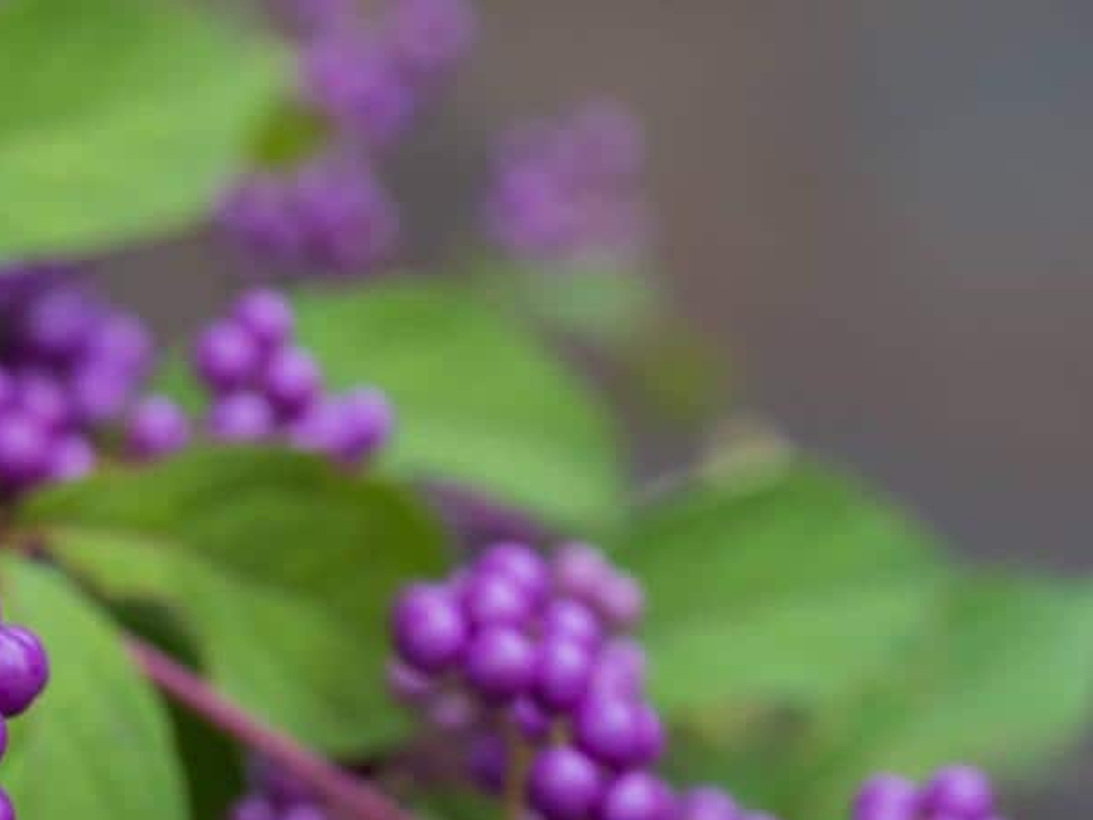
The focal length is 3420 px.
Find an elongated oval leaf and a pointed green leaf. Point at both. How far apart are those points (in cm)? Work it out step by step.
Elongated oval leaf: pixel (261, 577), depth: about 22.3 cm
Pointed green leaf: pixel (93, 770), depth: about 20.1 cm
Offset across the image: about 1.6 cm
Depth offset = 22.3 - 20.1 = 2.2 cm
Total distance = sqrt(offset across the image^2 + depth offset^2) = sqrt(1.6^2 + 2.2^2) = 2.7 cm
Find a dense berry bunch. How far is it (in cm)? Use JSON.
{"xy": [548, 707], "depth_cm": 20.5}
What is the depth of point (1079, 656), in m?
0.259
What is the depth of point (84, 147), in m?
0.242
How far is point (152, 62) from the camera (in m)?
0.251
